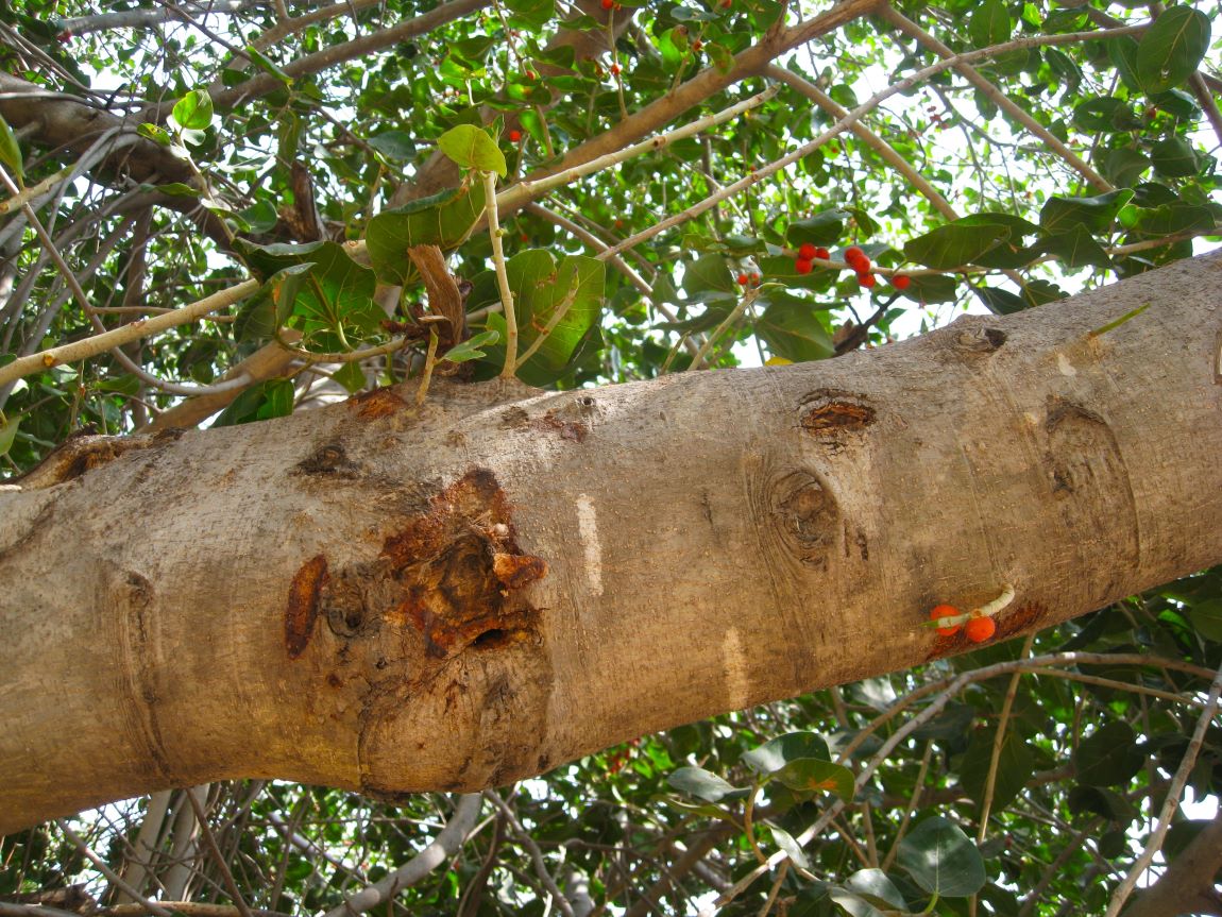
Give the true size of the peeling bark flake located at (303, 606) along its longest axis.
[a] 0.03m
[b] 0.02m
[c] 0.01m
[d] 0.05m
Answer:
[d] 0.05m
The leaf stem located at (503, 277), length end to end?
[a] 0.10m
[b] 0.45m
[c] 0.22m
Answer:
[a] 0.10m
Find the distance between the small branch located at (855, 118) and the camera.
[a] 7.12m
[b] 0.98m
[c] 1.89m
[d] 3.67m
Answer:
[b] 0.98m
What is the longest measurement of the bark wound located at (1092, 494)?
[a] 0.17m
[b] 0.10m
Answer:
[b] 0.10m
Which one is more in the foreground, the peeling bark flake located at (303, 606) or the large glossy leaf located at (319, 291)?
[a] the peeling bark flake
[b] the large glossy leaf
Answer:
[a] the peeling bark flake
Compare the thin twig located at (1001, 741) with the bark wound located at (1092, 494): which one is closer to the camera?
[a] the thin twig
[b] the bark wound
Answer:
[b] the bark wound
